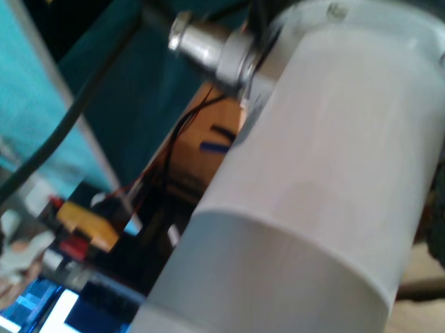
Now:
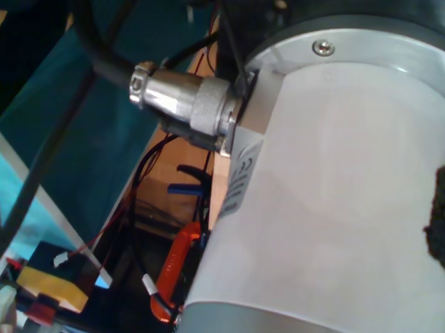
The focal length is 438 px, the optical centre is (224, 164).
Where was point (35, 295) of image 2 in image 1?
[72, 228]
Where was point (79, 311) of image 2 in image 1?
[110, 248]
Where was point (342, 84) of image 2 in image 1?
[349, 46]
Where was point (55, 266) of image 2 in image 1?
[92, 205]
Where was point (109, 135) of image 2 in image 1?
[153, 94]
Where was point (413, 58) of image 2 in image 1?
[412, 28]
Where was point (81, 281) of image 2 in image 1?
[113, 221]
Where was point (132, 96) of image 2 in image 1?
[170, 45]
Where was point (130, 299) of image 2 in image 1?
[157, 257]
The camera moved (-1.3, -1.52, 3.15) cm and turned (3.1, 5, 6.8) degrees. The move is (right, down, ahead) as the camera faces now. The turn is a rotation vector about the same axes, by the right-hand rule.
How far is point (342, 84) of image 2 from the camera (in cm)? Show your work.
Same point in image 1: (349, 46)
Lens distortion: small
With the camera's turn undone = (349, 46) rotated by (-3.1, -5, -6.8) degrees = (294, 62)
Parallax in x = 294 - 342 = -48 px
Pixels from centre = 294 - 224 = 70 px
Depth = (focal length * move right - pixels from centre * move ahead) / parallax = (438 * (-1.3) - 70 * 3.15) / (-48) = (-569.4 - 220.5) / (-48) = -789.9 / (-48) = 16.5 cm
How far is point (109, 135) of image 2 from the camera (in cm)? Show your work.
Same point in image 1: (153, 94)
Lens distortion: small
With the camera's turn undone = (153, 94) rotated by (-3.1, -5, -6.8) degrees = (107, 128)
Parallax in y = 128 - 135 = -7 px, too small to triangulate
Depth: about 79.6 cm
